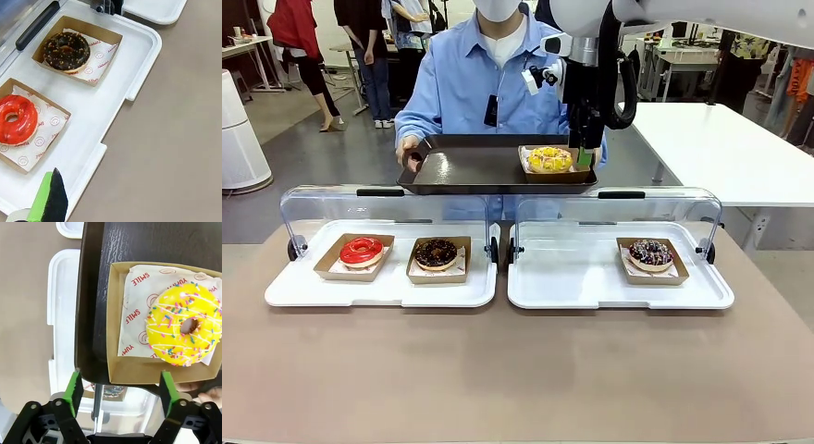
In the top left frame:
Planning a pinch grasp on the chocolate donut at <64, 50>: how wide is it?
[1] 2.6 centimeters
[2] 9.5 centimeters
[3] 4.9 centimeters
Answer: 2
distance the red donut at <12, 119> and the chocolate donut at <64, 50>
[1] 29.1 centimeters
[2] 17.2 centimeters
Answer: 2
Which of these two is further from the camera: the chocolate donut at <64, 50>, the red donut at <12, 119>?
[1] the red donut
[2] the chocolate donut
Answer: 2
